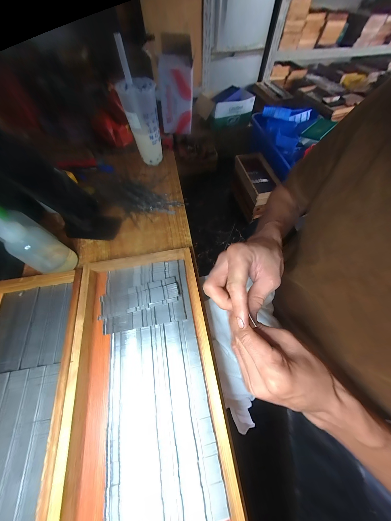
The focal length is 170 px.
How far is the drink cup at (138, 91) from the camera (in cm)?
45.1
